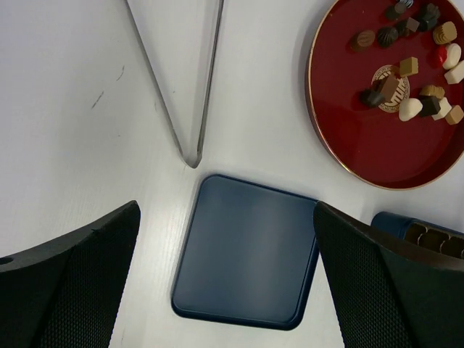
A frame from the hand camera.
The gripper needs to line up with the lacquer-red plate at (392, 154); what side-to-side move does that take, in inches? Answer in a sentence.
The lateral move that lines the hand up with the lacquer-red plate at (392, 154) is 9.8 in right.
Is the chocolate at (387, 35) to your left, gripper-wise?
No
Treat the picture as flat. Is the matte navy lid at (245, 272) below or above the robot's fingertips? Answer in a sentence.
The matte navy lid at (245, 272) appears below the robot's fingertips in the picture.
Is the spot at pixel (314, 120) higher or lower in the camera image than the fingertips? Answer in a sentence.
The spot at pixel (314, 120) is higher in the camera image.
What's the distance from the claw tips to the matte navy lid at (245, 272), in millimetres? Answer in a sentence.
The straight-line distance between the gripper tips and the matte navy lid at (245, 272) is 257 mm.
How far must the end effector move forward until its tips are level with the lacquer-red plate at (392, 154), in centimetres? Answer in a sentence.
Counting only the direction the gripper points, the lacquer-red plate at (392, 154) is ahead of the jaw tips by 21.7 cm.
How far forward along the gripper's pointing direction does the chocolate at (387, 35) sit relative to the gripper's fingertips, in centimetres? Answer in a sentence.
Along the tool axis, the chocolate at (387, 35) sits beyond the tool tip by 32.9 cm.
